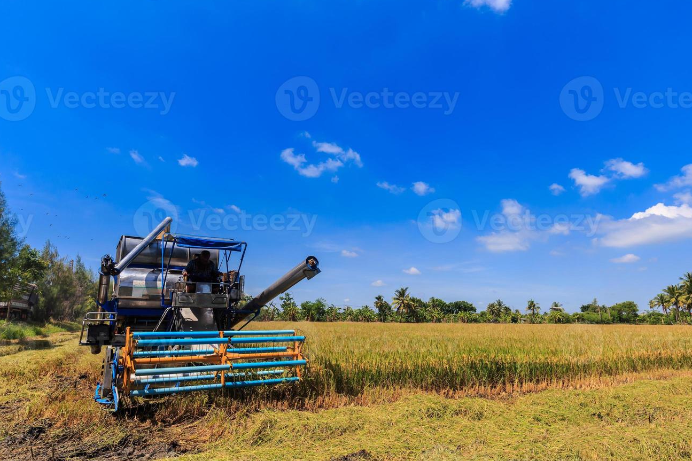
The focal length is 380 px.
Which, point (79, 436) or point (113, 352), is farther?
point (113, 352)

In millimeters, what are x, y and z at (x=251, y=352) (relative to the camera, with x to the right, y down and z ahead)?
(-1674, 2172, 6565)

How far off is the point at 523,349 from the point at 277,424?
8367mm

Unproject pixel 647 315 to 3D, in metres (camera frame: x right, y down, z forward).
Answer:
(62.74, 18.01, 79.99)

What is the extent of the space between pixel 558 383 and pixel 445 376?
3.21 metres

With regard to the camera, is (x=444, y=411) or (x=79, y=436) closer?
(x=79, y=436)

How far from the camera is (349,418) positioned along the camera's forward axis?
18.5ft

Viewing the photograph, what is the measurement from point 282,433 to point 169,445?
1.41 metres

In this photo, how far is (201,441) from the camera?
4.71 meters

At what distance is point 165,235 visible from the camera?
8.61m

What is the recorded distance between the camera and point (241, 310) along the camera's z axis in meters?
8.92

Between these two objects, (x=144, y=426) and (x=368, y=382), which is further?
(x=368, y=382)

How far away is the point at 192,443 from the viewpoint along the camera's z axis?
4591 millimetres

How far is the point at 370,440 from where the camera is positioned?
479 centimetres

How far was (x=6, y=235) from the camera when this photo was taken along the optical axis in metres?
16.2

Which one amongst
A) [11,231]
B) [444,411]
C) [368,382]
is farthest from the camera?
[11,231]

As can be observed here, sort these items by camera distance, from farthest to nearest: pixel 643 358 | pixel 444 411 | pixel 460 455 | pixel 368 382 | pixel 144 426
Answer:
pixel 643 358 → pixel 368 382 → pixel 444 411 → pixel 144 426 → pixel 460 455

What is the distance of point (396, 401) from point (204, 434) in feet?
11.3

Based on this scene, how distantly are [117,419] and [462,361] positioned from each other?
23.4 ft

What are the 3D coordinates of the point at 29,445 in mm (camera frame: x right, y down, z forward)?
(-3690, 2508, 4206)

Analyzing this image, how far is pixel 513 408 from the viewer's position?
21.6 feet

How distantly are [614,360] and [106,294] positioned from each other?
13.8 meters

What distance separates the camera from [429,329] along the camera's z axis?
99.7 ft
